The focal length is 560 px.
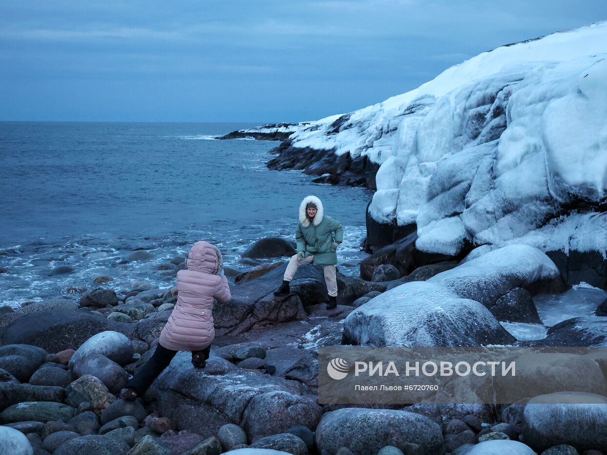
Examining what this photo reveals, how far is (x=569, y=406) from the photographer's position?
12.2 feet

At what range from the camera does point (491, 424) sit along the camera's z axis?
443cm

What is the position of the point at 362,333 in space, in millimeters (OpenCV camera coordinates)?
(627, 1128, 5974)

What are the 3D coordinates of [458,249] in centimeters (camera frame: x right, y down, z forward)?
(278, 39, 1001)

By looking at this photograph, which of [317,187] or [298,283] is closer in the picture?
[298,283]

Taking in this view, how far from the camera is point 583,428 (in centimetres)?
366

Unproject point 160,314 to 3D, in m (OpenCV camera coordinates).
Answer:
(-2.02, 1.24, 8.02)

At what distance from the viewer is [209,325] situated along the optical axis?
17.2 ft

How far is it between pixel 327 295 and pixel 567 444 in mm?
5364

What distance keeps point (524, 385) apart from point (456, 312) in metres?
1.22

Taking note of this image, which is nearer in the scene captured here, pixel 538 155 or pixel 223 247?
pixel 538 155

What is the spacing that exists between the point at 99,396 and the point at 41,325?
2577 millimetres

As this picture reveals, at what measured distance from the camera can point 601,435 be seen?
11.9 feet

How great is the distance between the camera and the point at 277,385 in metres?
5.07

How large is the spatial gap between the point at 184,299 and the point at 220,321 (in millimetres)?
2872

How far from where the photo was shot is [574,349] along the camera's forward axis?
507cm

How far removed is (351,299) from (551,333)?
382 centimetres

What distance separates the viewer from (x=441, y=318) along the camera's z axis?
549cm

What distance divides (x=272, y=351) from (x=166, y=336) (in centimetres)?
194

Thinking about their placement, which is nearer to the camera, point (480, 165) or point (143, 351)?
point (143, 351)

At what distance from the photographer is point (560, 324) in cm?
598

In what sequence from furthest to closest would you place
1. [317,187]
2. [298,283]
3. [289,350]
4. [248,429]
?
1. [317,187]
2. [298,283]
3. [289,350]
4. [248,429]

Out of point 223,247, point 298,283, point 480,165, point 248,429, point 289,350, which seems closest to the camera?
point 248,429
